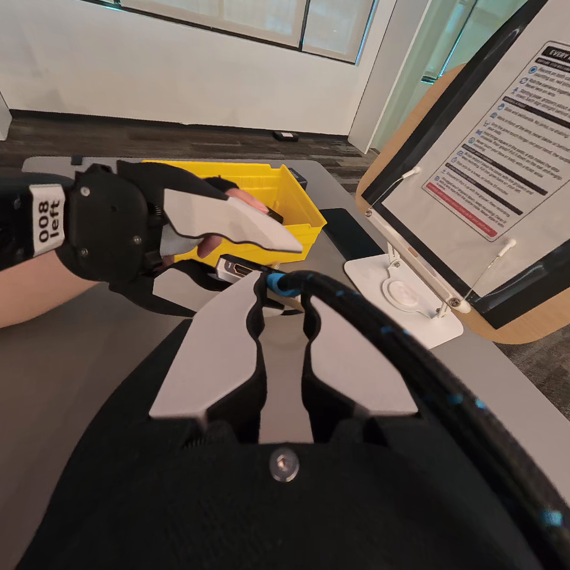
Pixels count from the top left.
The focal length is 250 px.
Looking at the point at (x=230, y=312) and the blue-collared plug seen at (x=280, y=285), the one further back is the blue-collared plug seen at (x=280, y=285).
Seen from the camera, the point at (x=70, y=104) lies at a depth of 211.5 cm.
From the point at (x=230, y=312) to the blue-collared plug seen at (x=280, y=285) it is 3.1 cm.
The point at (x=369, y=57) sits 281.8 cm from the camera.
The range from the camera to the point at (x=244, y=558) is 3.9 cm.
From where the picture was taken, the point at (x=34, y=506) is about 22.9 cm away.
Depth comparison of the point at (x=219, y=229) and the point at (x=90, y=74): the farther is the point at (x=90, y=74).
